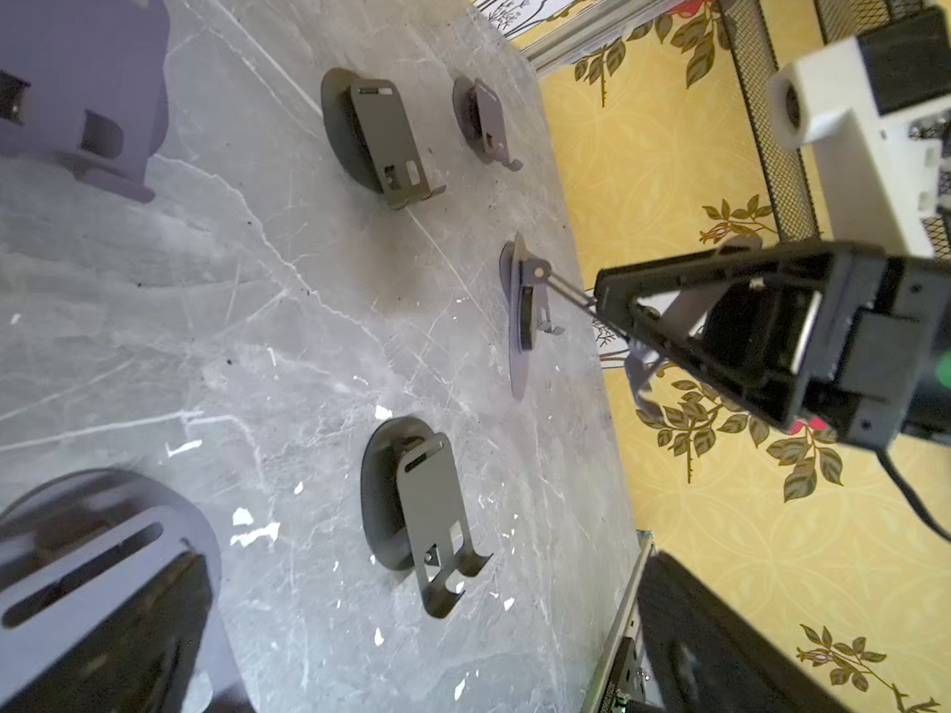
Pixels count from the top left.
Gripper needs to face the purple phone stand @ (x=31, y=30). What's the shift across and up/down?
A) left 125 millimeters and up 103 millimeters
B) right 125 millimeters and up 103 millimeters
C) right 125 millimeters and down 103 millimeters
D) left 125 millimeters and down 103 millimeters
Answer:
A
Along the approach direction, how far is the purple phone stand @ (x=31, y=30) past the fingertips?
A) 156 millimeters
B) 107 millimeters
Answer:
B
